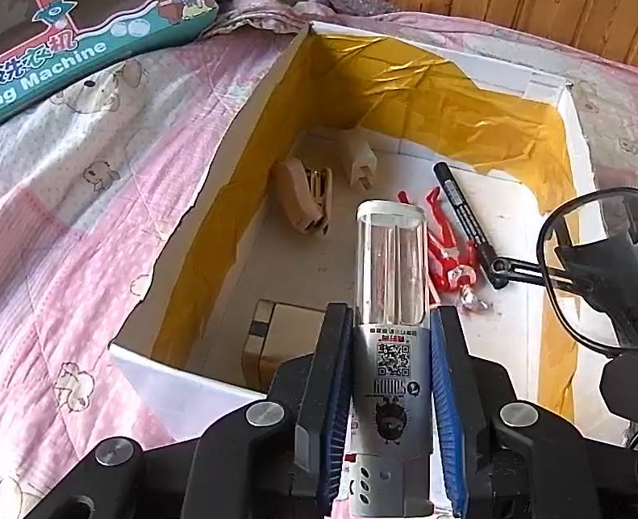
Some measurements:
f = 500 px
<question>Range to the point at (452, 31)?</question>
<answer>~61 cm.</answer>
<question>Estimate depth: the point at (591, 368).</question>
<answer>~22 cm.</answer>
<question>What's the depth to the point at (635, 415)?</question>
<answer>~11 cm.</answer>
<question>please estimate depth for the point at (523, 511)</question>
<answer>~7 cm.</answer>
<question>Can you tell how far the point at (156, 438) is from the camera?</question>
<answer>~29 cm.</answer>
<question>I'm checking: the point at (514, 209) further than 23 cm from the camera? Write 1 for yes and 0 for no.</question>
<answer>1</answer>
